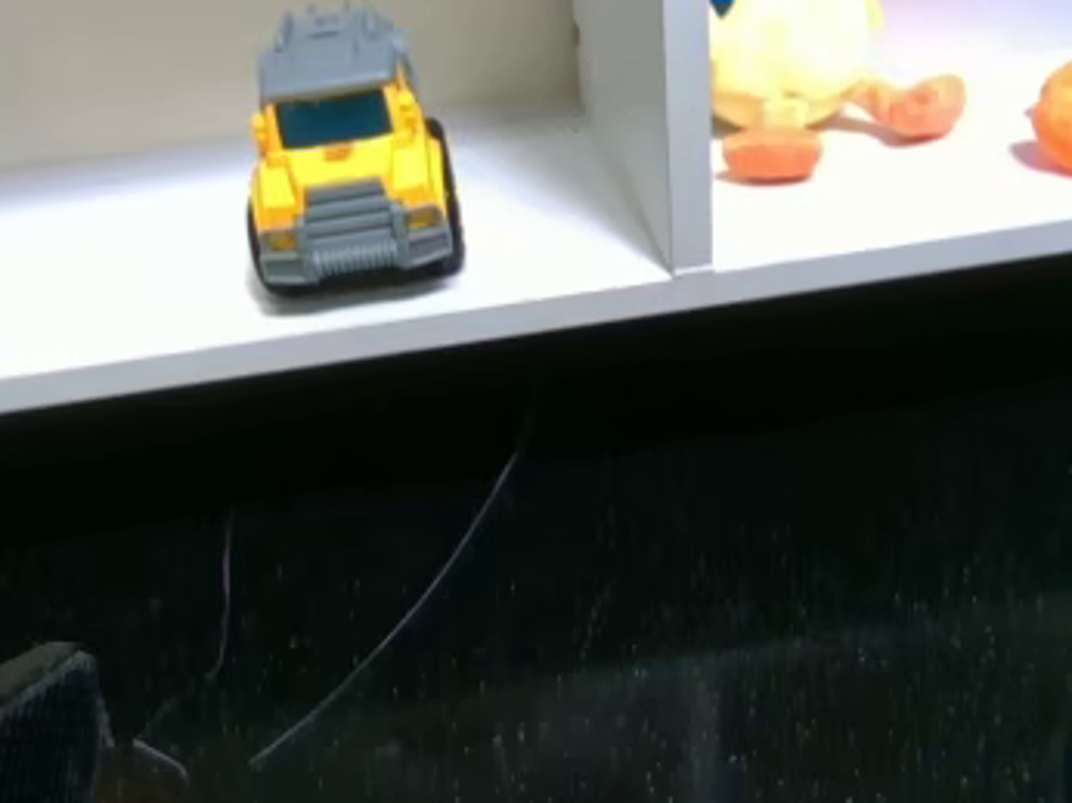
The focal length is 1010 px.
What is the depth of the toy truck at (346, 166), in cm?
30.0
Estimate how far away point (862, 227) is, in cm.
31.2
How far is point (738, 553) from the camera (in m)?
0.337
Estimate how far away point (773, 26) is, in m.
0.348
